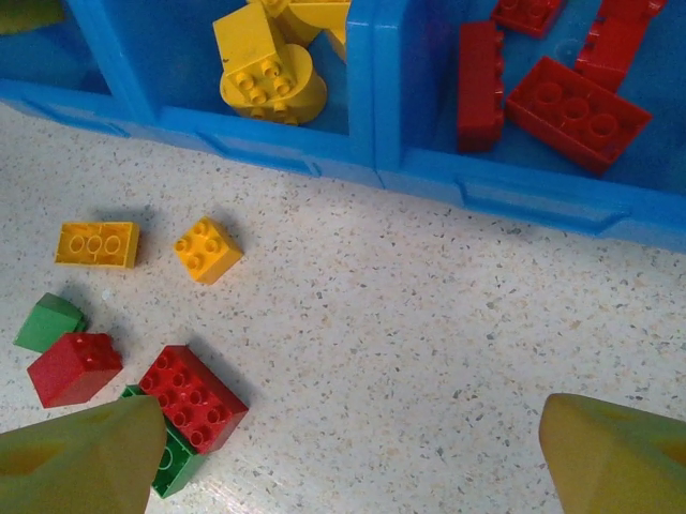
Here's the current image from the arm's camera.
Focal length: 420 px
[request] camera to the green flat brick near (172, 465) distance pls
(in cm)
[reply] 24.3 cm
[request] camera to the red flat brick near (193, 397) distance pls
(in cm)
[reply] 24.8 cm
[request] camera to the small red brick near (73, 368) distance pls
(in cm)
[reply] 26.3 cm
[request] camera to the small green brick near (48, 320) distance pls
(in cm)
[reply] 28.5 cm
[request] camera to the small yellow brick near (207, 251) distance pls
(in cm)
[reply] 26.3 cm
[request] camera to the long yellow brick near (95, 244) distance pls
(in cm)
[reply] 29.8 cm
